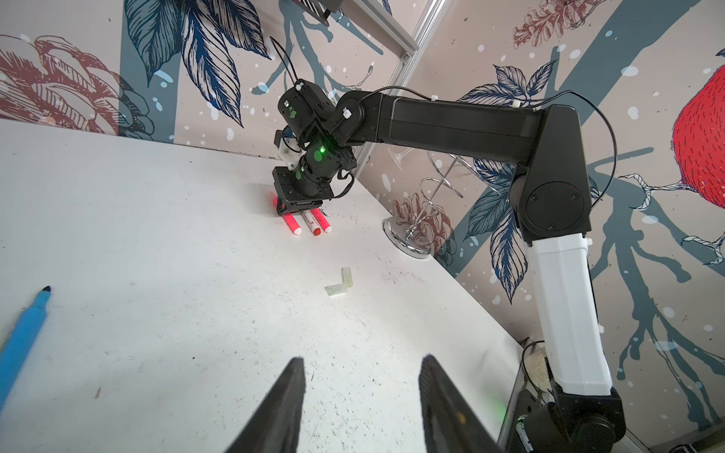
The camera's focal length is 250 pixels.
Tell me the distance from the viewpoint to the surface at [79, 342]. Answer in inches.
8.9 inches.
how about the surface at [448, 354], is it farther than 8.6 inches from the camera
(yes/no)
Yes.
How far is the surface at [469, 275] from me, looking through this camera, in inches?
Approximately 28.9 inches.
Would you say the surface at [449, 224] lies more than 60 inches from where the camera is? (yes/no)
No.
